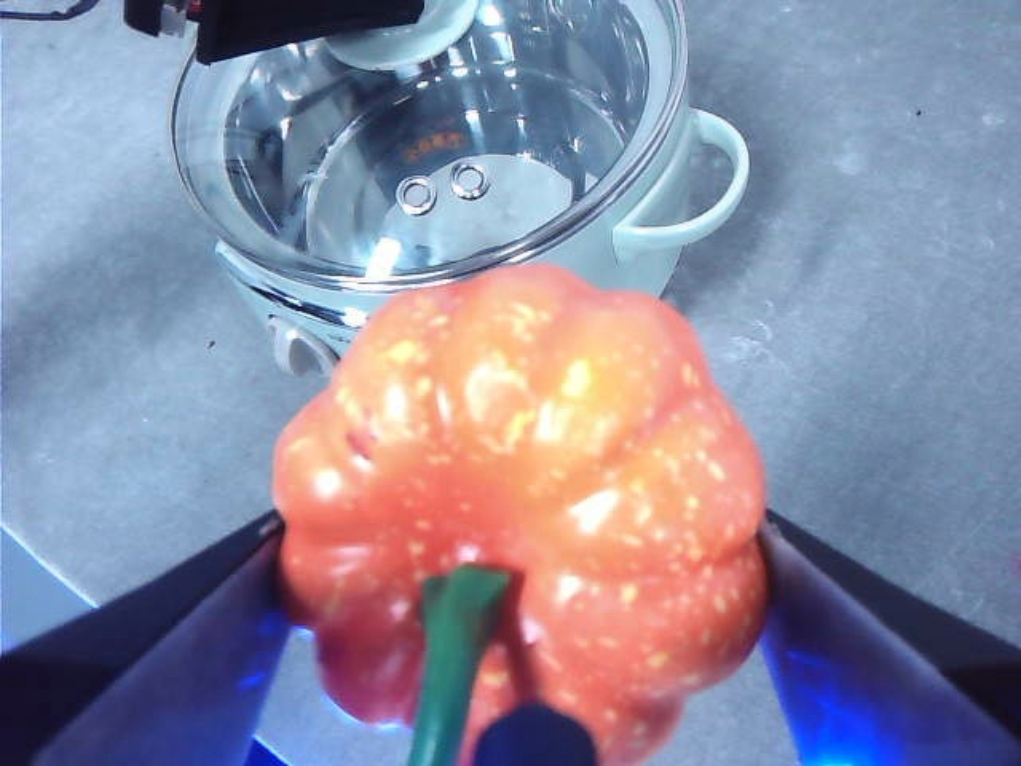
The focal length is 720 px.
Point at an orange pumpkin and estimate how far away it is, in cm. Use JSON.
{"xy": [525, 461], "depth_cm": 9.1}
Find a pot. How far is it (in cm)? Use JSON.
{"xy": [640, 240], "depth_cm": 30.1}
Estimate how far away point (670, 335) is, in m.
0.100
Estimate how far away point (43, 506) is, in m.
0.424
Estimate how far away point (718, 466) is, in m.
0.094
